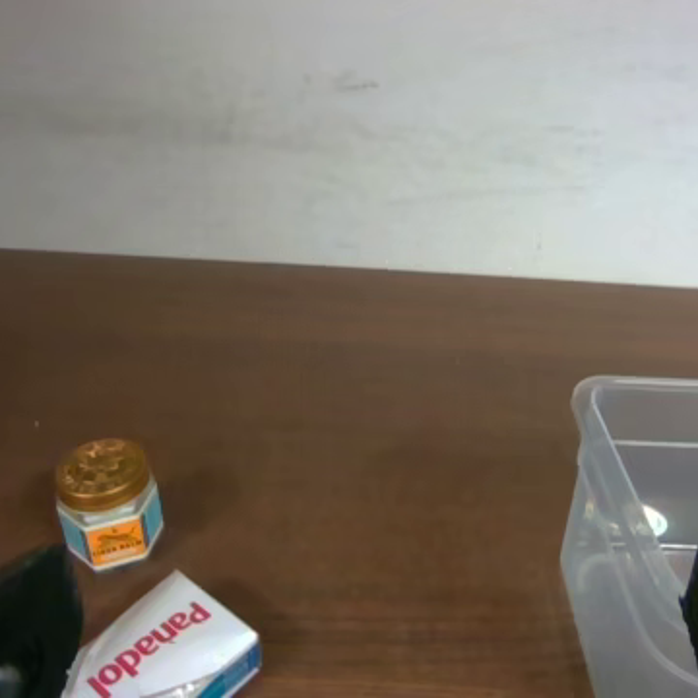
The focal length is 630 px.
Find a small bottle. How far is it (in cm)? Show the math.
Pixel: (109, 512)
Edges: (93, 443), (123, 566)
Size in pixels = √((123 − 93)² + (566 − 443)²) = 127 px
Real size ≈ 5.8 cm
Depth = focal length × real size / size in pixels = 630 × 5.8 / 127 = 28.8 cm
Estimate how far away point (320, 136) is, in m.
0.571
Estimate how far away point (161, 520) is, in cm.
32.2
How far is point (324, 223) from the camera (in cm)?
61.2
